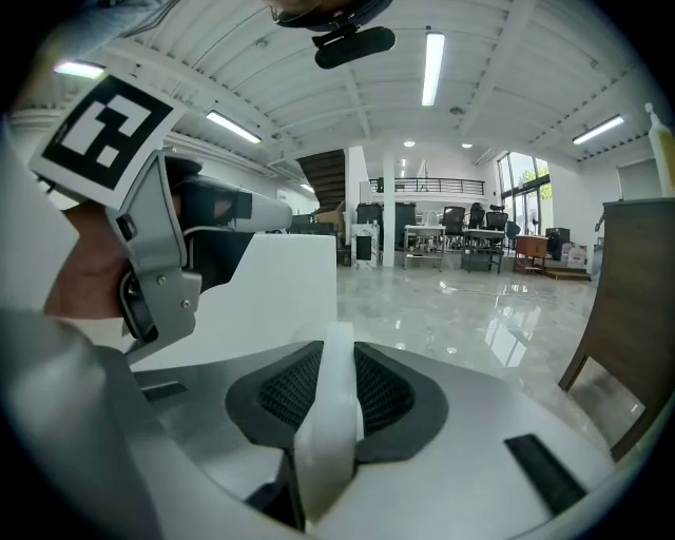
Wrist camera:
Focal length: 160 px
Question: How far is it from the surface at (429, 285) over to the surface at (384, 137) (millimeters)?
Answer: 3081 mm

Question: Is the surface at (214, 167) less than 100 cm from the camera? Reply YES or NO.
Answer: NO

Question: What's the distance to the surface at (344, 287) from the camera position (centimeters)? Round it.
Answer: 188 cm

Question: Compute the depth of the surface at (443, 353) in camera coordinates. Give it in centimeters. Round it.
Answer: 71 cm

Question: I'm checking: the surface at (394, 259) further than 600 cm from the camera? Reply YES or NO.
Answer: NO

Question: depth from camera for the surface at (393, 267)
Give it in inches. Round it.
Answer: 119 in

